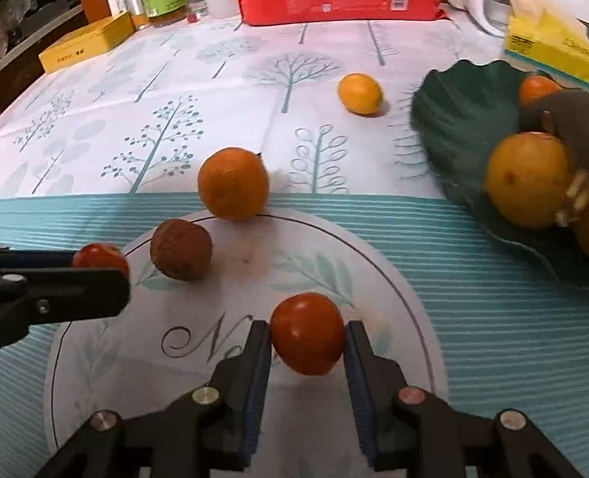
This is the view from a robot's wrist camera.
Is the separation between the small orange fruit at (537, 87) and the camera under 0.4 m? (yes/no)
yes
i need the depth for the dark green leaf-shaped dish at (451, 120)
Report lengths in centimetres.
21.6 cm.
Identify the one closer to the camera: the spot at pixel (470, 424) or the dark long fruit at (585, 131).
Pretty sure it's the spot at pixel (470, 424).
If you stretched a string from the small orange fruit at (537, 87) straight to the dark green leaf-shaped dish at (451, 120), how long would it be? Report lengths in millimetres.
About 91 mm, straight-line.
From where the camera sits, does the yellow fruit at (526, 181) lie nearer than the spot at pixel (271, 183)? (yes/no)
yes
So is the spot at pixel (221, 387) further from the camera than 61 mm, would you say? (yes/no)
yes
